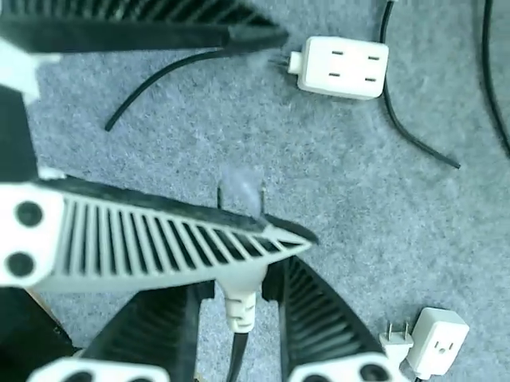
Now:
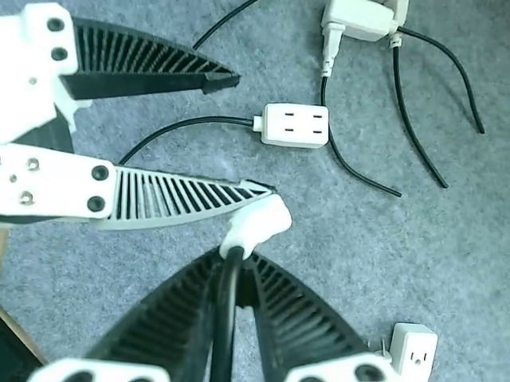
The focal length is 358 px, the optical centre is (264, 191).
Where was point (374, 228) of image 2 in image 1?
[418, 202]
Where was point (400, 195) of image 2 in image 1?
[458, 166]
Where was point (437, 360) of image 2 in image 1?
[462, 348]
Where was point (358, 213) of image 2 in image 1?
[403, 184]
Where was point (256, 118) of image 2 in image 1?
[293, 54]
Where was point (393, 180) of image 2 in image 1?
[452, 146]
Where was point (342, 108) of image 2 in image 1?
[405, 46]
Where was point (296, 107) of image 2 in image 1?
[348, 44]
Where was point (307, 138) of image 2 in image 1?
[357, 87]
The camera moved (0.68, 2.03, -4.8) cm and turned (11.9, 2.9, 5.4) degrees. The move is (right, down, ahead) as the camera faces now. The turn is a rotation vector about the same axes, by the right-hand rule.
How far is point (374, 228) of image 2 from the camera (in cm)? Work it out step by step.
In image 1: (418, 202)
Lens distortion: small
Without the rotation = (418, 202) rotated by (-11.9, -2.9, -5.4) degrees = (404, 263)
Parallax in y = 263 - 228 = 35 px
Pixels from centre = 263 - 191 = 72 px
Depth = (focal length × move down - pixels from centre × move ahead) / parallax = (358 × 2.03 - 72 × (-4.8)) / 35 = (726.74 - (-345.6)) / 35 = 1072.34 / 35 = 30.6 cm
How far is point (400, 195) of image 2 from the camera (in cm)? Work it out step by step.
In image 1: (458, 166)
Lens distortion: small
Without the rotation = (458, 166) rotated by (-11.9, -2.9, -5.4) degrees = (436, 223)
Parallax in x = 436 - 400 = 36 px
Pixels from centre = 436 - 264 = 172 px
Depth = (focal length × move right - pixels from centre × move ahead) / parallax = (358 × 0.68 - 172 × (-4.8)) / 36 = (243.44 - (-825.6)) / 36 = 1069.04 / 36 = 29.7 cm
